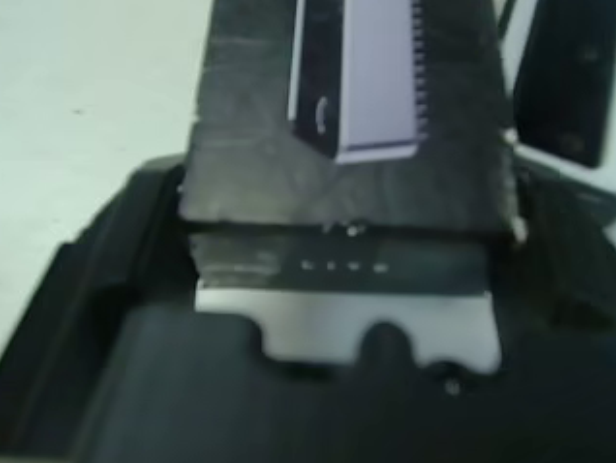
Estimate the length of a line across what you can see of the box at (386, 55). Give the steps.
Actual size ≈ 5.3 cm
Edge pixels: (206, 49), (498, 60)
Size in pixels = √((498 − 206)² + (60 − 49)²) = 292 px
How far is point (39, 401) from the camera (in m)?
0.062
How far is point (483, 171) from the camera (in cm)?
9.3
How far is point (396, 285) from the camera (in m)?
0.102
